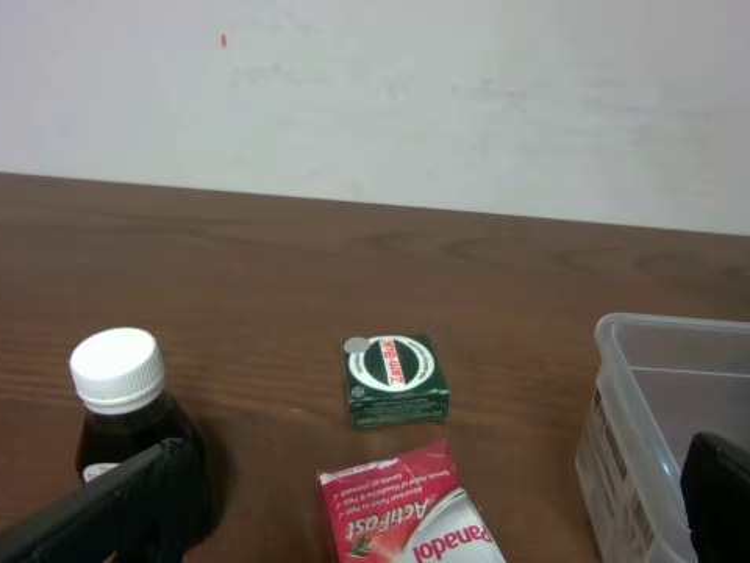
the small green box @ (397,383) from gripper fingertips ... 0.23 metres.
fingertip distance (the white cap @ (116,362)) ... 0.15 metres.
gap fingertips the bottle @ (136,416) ... 0.15 metres.
EE-frame vertical error the red Panadol packet @ (403,516) ... 0.13 metres down.
the red Panadol packet @ (403,516) horizontal side vs hand ... Left.
